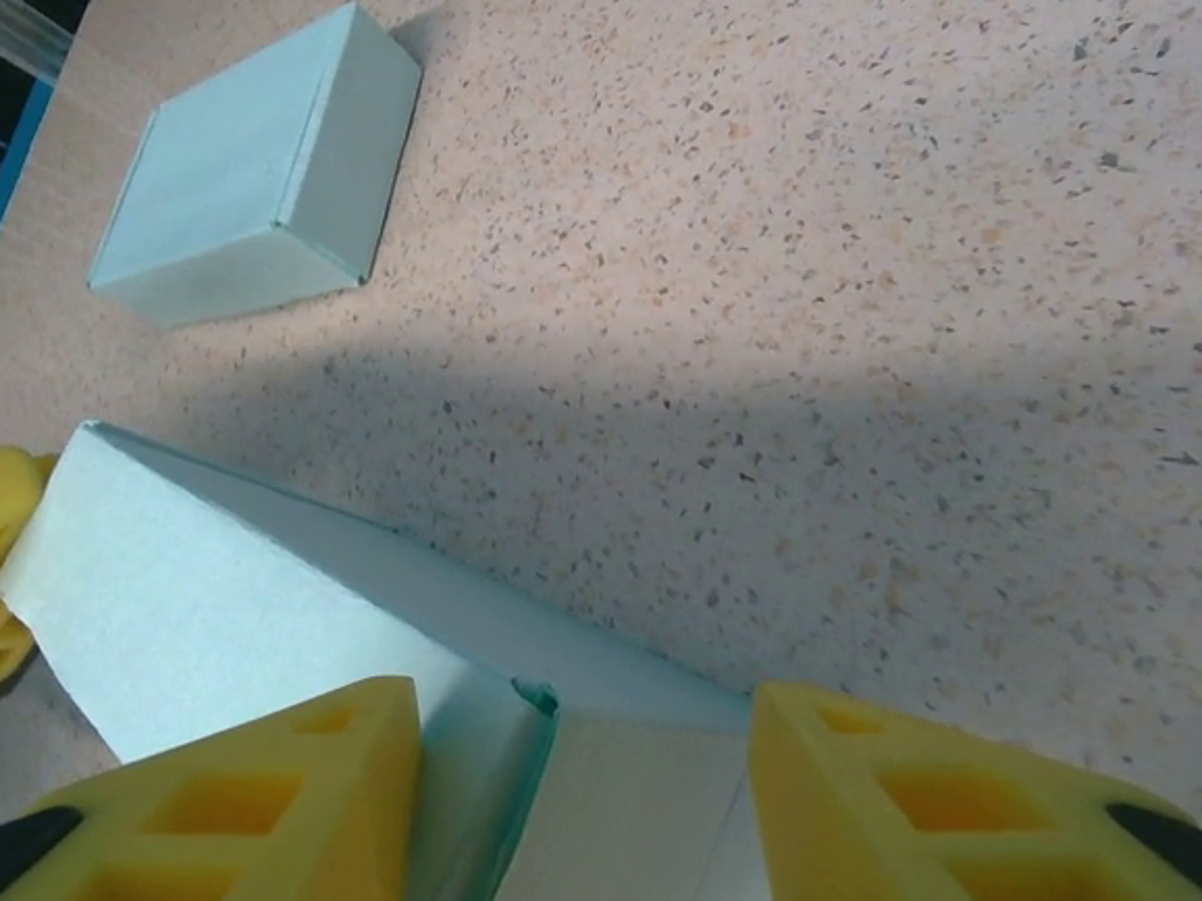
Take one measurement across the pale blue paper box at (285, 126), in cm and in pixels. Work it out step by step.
Real size: about 14.0 cm
Endpoints: (211, 317), (330, 13)
Apparent size = sqrt((330 - 211)^2 + (317 - 13)^2) = 326 px
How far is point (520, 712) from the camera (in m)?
0.089
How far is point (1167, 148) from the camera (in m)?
0.169
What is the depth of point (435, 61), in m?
0.345
